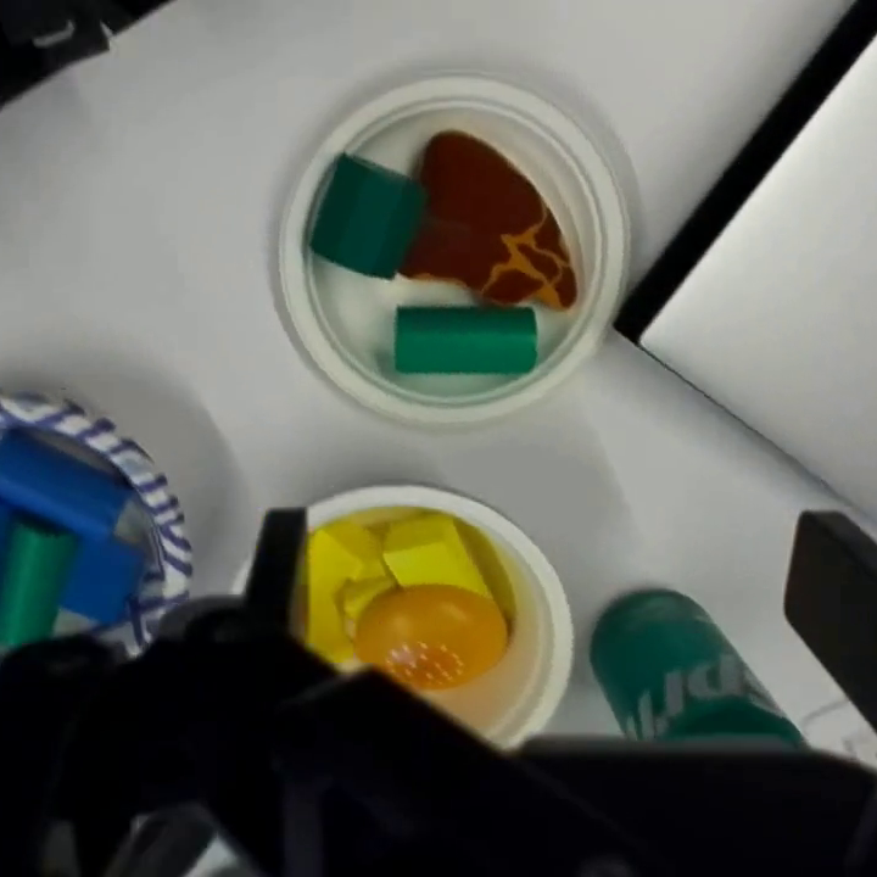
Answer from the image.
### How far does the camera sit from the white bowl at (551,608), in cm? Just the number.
39.3

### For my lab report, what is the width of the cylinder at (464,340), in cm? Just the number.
3.0

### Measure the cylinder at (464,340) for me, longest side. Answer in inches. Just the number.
2.5

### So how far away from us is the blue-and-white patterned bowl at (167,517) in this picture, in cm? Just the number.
39.6

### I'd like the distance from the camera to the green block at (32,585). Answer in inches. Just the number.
15.9

